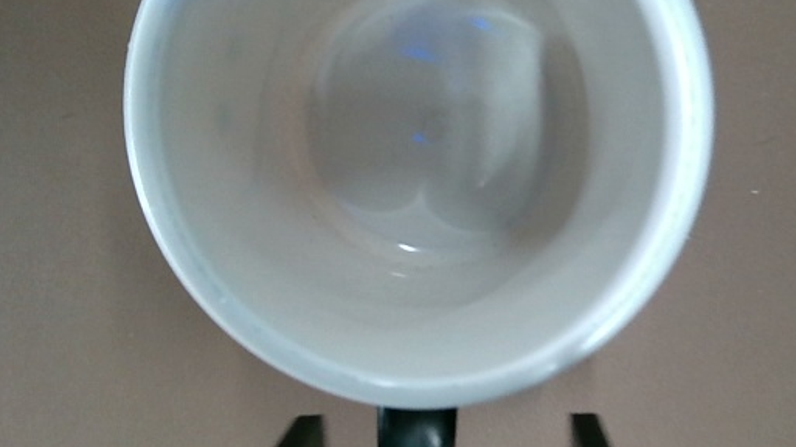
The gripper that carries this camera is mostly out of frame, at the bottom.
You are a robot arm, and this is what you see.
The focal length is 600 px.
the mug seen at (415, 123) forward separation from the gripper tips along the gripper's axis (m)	0.024
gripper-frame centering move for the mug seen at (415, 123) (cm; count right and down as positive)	[-1.1, -8.6]
